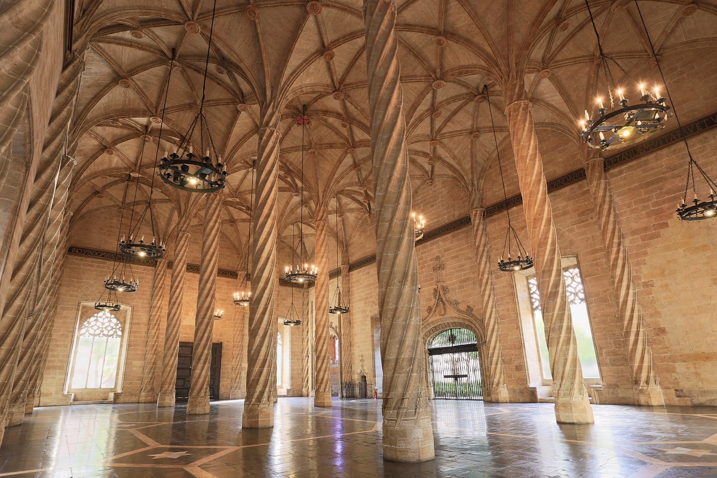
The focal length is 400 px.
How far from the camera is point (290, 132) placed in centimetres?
1653

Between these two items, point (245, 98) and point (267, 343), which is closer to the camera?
point (267, 343)

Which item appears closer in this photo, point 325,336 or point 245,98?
point 245,98

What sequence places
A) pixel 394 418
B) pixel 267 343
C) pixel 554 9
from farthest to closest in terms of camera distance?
pixel 554 9 → pixel 267 343 → pixel 394 418

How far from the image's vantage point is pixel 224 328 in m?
23.9

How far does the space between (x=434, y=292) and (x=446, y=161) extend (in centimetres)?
618

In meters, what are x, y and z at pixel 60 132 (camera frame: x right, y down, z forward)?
(-5.73, -2.05, 7.64)

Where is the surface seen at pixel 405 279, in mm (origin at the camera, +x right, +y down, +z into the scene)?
(667, 582, 5664)

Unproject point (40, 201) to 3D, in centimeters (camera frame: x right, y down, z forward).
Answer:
(-554, -65, 695)

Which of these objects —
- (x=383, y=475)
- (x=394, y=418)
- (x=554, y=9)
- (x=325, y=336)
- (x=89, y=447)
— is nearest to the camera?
(x=383, y=475)

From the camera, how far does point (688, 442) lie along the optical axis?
17.4 ft

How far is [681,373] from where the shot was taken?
11055 mm

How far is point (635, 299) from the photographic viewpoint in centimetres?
1214

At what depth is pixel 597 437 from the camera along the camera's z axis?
6.07m

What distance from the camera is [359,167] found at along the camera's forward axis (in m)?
18.6

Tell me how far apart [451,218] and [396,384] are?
47.5 ft

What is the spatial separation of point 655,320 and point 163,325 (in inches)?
838

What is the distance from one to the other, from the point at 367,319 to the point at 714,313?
1476cm

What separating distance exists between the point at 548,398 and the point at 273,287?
11.2 meters

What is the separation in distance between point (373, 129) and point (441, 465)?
4.83 meters

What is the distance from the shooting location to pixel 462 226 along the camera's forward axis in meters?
18.2

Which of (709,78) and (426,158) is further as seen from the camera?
(426,158)

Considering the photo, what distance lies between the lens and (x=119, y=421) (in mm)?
10438
